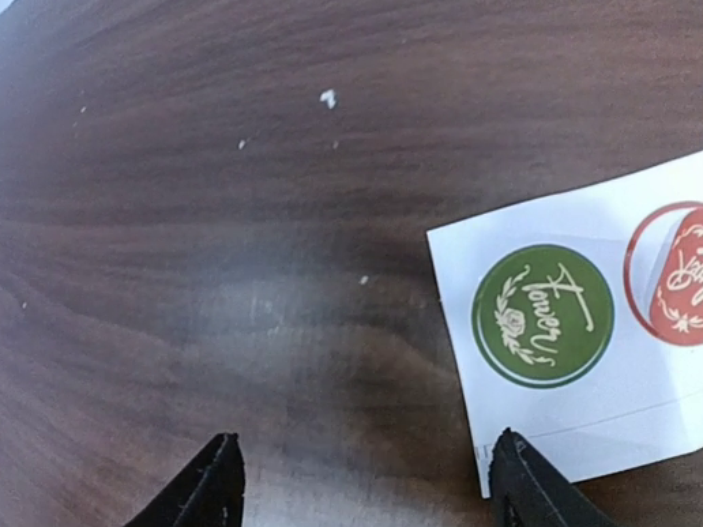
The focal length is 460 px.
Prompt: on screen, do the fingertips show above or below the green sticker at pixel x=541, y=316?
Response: below

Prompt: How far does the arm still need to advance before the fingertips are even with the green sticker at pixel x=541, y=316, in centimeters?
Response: 2 centimeters

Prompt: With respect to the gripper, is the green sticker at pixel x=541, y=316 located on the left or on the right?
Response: right

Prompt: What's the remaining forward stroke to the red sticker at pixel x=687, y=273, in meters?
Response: 0.01 meters

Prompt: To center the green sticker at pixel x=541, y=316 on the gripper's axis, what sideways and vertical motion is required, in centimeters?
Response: 4 centimeters to the right, 3 centimeters up

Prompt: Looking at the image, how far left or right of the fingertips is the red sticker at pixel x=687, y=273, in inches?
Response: 3 inches to the right

